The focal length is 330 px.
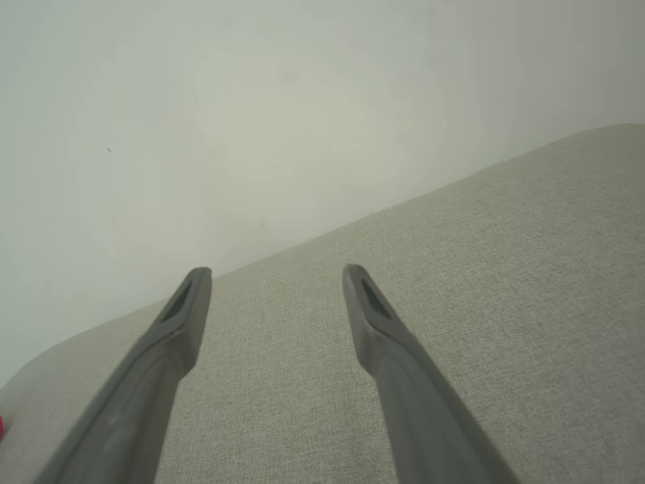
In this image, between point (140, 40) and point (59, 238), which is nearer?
point (140, 40)

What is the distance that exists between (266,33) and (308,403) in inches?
20.01

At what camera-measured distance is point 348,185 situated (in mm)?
605

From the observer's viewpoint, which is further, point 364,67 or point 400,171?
point 400,171

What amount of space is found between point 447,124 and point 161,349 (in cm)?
59.2

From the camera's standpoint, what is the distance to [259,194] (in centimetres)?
60.3

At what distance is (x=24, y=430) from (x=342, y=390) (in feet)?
1.29

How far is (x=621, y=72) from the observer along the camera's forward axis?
0.54 metres

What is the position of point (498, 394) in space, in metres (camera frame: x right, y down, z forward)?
(0.102, 0.089, 0.199)

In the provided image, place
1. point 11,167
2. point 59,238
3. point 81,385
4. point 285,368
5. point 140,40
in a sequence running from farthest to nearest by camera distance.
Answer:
point 59,238 > point 11,167 > point 140,40 > point 81,385 > point 285,368

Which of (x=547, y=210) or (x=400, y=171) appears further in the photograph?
(x=400, y=171)

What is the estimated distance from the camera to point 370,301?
9.4 cm

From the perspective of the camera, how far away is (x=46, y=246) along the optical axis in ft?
2.06

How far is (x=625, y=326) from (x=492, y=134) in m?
0.45

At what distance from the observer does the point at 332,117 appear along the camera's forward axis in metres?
0.55

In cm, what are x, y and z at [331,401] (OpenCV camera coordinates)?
(0.6, 11.2, 23.2)

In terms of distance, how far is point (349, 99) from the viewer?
1.769 ft

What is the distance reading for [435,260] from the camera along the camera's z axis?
0.32 metres

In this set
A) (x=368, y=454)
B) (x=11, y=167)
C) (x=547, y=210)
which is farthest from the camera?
(x=11, y=167)

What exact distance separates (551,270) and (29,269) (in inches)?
35.62

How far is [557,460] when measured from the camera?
0.17 meters

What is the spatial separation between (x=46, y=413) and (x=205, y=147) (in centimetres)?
44.3

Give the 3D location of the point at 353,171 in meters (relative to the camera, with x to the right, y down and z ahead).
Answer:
(0.055, -0.125, 0.594)
